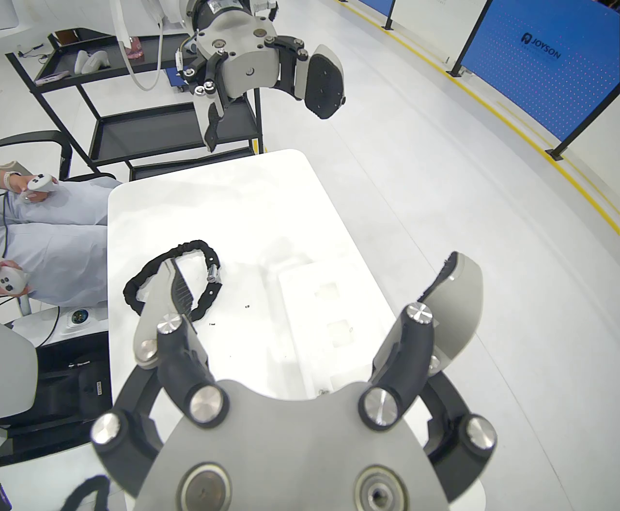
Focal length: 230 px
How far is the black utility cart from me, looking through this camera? 1.031 m
